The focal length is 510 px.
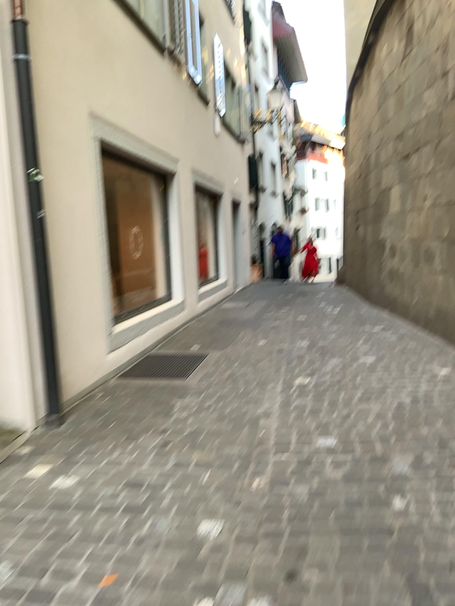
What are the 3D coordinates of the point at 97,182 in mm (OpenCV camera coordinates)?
(-1116, -985, 4359)

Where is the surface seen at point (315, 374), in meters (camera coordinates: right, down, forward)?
(0.74, 0.65, 4.21)

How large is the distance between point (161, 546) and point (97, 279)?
8.57 feet

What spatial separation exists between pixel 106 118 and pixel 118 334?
200 cm

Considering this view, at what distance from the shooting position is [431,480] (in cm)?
233

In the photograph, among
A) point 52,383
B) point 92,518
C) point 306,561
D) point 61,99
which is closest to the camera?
point 306,561

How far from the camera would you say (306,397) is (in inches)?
143

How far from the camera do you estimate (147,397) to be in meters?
3.80

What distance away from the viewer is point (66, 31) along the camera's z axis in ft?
12.3

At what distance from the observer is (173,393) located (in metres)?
3.90

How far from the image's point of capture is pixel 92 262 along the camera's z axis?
4133mm

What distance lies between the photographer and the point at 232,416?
332 cm

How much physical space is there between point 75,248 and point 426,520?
3000 millimetres

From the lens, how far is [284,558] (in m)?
1.88

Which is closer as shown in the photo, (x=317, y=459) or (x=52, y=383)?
(x=317, y=459)

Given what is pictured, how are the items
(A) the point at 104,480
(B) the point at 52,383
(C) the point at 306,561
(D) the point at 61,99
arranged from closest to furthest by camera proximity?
1. (C) the point at 306,561
2. (A) the point at 104,480
3. (B) the point at 52,383
4. (D) the point at 61,99

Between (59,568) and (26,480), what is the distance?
0.77 m

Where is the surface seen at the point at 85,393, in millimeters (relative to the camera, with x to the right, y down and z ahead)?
(-1086, 744, 3889)

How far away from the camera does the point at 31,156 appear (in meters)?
3.28

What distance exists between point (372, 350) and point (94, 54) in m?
3.64

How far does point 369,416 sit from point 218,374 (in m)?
1.57

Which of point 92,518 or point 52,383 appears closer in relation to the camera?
point 92,518

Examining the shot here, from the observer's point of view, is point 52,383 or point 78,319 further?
point 78,319
